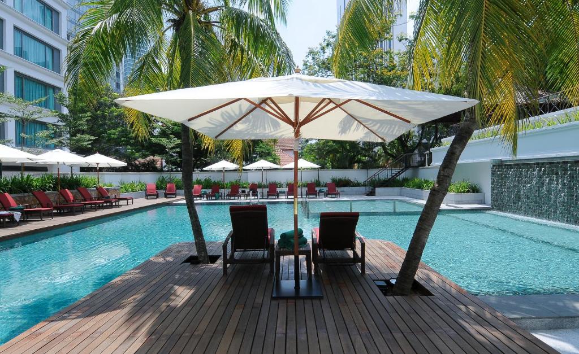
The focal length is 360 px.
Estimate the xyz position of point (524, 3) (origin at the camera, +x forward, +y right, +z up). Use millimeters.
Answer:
(3607, 2383, 1761)

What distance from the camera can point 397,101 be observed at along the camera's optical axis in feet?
10.6

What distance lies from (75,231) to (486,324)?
11.3 m

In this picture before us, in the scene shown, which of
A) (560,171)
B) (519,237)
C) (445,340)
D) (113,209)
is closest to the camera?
(445,340)

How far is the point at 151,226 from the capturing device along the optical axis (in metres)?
12.0

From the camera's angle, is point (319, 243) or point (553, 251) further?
point (553, 251)

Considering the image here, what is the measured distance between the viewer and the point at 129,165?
97.9 ft

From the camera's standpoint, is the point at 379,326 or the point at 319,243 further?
the point at 319,243

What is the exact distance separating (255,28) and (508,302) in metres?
6.56

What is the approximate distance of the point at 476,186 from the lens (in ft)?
53.6

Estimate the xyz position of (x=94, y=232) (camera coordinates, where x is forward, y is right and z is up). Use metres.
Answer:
(10.71, -5.87, -1.67)

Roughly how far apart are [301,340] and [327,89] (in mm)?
2267

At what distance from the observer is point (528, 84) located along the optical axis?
158 inches

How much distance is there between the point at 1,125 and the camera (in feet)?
73.5

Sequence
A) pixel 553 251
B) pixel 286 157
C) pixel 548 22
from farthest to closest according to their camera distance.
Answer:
pixel 286 157, pixel 553 251, pixel 548 22

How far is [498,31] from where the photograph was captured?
3244 millimetres

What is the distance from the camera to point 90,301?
13.1 ft

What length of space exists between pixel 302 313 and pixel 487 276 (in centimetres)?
405

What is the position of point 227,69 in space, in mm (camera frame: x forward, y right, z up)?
(8898, -1549, 2688)

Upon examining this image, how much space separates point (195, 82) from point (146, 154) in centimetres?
2468

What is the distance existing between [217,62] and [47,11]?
2829 cm

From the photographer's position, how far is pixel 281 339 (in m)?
3.01

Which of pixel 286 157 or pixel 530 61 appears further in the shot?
pixel 286 157
